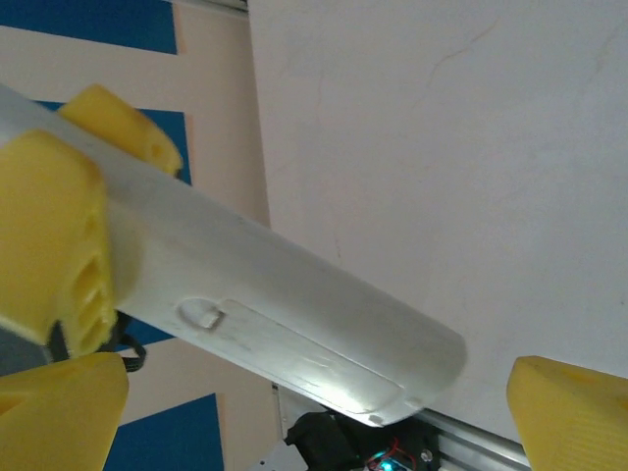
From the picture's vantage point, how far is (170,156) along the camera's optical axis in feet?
0.346

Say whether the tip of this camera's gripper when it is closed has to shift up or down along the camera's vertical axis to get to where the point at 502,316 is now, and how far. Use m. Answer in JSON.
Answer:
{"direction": "down", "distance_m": 0.049}

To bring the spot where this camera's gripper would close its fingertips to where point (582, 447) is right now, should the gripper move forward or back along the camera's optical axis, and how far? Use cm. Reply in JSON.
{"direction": "back", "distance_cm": 2.4}

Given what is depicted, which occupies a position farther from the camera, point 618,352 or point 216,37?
point 216,37

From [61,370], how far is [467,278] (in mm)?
408

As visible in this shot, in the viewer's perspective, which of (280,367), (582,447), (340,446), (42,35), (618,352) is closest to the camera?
(582,447)

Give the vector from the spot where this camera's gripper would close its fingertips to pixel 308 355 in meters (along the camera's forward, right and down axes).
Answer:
(0.015, -0.002, 0.000)

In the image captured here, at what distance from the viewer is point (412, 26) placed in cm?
44.6

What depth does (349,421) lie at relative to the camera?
52.7cm

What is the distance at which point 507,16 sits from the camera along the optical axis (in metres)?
0.360

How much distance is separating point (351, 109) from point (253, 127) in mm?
326

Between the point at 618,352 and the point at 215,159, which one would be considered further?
the point at 215,159

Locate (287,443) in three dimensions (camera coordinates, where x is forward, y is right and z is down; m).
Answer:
(0.467, -0.031, 0.253)

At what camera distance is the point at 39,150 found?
74mm

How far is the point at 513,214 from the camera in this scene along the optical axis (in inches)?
14.68

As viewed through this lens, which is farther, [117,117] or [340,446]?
[340,446]

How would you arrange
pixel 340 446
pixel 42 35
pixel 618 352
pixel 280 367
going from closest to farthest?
pixel 280 367
pixel 618 352
pixel 340 446
pixel 42 35

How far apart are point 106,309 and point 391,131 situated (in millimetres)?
442

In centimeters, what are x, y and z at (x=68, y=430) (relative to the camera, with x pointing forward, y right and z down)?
(7.3, -4.7, 3.7)

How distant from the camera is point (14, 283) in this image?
7.5 centimetres

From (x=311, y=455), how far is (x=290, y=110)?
1.711ft

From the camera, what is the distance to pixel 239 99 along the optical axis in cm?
79.4

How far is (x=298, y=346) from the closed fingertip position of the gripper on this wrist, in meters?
0.014

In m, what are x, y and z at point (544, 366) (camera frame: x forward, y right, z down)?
(0.082, 0.050, 0.028)

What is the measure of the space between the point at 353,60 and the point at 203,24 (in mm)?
393

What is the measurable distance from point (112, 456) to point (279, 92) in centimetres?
67.7

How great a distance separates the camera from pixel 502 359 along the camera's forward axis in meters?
0.397
